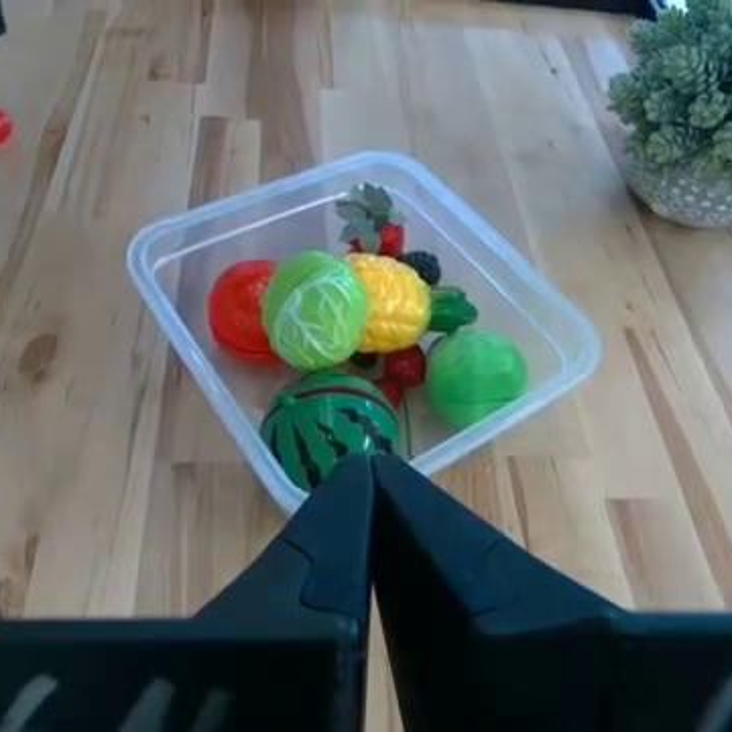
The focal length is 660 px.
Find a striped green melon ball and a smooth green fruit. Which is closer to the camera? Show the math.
Striped green melon ball: at (316, 297), depth ≈ 28.4 cm
Smooth green fruit: at (474, 385), depth ≈ 32.2 cm
Depths: 28.4 < 32.2
Answer: striped green melon ball
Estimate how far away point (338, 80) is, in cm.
56.8
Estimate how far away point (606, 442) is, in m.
0.368
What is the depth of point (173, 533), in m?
0.309
